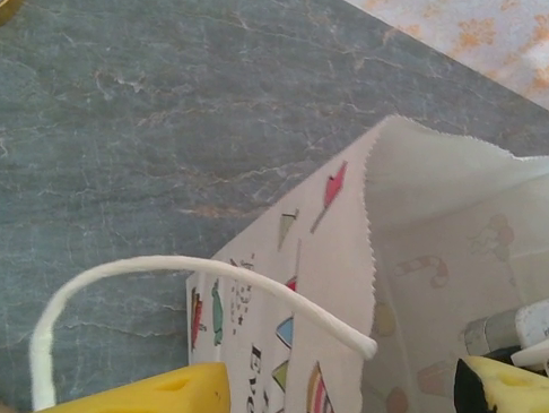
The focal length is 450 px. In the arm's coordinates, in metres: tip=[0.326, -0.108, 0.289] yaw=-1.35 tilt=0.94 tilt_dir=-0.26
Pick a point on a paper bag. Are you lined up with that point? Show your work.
Paper bag: at (424, 233)
Spot straight below the gripper: (143, 381)
Gap right in the image ≈ 0.105 m
Gap up in the image ≈ 0.074 m
Image right, in the arm's axes = (cos(yaw), sin(yaw)) = (cos(-1.35), sin(-1.35)) = (0.219, -0.976)
Image up, in the arm's axes = (-sin(yaw), cos(yaw)) = (0.976, 0.219)
Move = gap right × image right + gap up × image up = 0.105 × (0.219, -0.976) + 0.074 × (0.976, 0.219) = (0.095, -0.086) m
New position = tip + move = (0.326, -0.108) + (0.095, -0.086) = (0.421, -0.194) m
Distance to move = √(0.095² + (-0.086)²) = 0.128 m
Lined up (within 0.02 m)? 0.128 ≥ 0.02, so no
